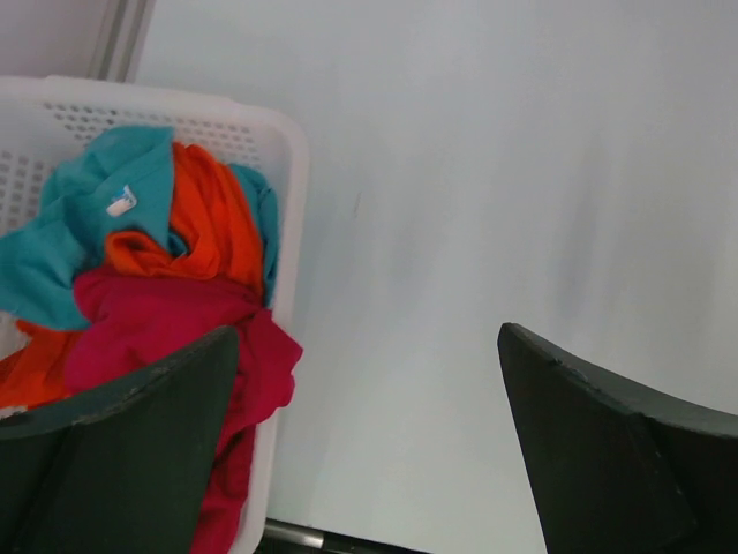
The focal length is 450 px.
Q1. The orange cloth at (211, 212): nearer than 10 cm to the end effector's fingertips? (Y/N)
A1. N

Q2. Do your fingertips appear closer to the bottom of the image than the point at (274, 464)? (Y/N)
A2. N

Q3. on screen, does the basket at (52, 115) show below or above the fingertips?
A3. above

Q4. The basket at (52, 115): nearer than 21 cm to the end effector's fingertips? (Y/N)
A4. N

